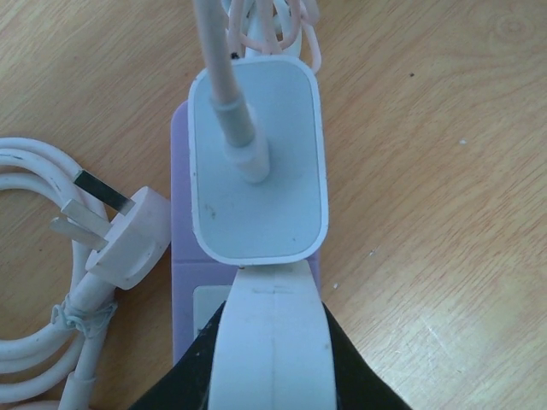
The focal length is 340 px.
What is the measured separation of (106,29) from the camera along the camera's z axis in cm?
15.2

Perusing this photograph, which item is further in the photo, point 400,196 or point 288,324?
point 400,196

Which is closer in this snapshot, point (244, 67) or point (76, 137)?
point (244, 67)

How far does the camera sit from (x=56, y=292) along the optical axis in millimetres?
145

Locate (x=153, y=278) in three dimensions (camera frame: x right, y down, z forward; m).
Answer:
(-0.050, 0.032, 0.141)

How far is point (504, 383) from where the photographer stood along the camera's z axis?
125 millimetres

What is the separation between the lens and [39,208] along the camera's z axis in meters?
0.148

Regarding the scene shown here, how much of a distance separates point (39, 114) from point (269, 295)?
14.6 centimetres

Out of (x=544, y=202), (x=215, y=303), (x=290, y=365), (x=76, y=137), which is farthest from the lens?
(x=76, y=137)

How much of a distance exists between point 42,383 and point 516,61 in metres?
0.231

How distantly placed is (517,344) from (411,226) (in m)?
0.058

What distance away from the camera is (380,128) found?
13.6 centimetres

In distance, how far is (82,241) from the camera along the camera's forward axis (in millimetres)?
112

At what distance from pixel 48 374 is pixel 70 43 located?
144mm

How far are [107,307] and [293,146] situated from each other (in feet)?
0.348

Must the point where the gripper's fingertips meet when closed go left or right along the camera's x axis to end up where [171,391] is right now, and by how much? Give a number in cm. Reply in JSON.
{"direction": "left", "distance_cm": 1.6}

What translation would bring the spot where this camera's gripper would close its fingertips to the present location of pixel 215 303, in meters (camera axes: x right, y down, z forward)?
(-0.018, -0.003, 0.008)

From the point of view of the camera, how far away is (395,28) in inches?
5.45

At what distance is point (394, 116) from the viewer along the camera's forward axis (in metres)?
0.136

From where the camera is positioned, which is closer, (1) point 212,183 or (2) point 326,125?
(1) point 212,183

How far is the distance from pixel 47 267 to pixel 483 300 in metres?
0.182

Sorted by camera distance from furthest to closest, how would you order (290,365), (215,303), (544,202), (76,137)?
(76,137) > (544,202) > (215,303) > (290,365)

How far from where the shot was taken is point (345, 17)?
14.1 centimetres

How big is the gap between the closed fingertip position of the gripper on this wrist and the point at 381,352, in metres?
0.060

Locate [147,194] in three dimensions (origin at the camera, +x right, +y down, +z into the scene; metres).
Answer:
(-0.044, -0.003, 0.119)

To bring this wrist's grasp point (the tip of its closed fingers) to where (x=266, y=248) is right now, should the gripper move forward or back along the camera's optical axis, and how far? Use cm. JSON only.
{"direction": "back", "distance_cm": 2.4}

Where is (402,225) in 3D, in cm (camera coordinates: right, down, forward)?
(5.2, 0.9, 13.3)
